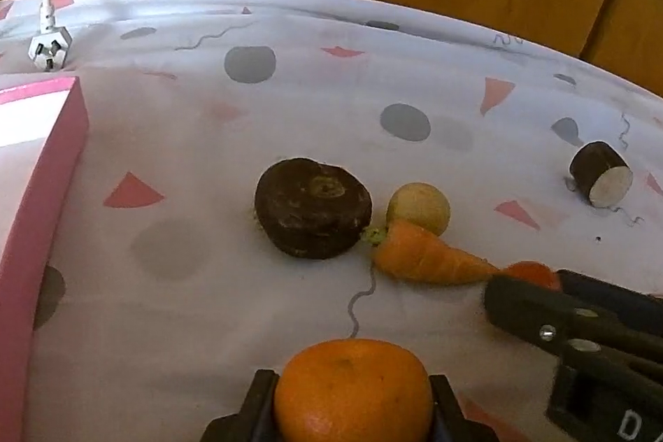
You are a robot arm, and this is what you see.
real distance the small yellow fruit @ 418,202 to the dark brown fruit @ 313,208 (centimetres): 4.3
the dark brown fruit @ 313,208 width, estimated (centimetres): 4.2
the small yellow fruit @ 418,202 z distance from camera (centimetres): 16.5
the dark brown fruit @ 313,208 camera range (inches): 5.9
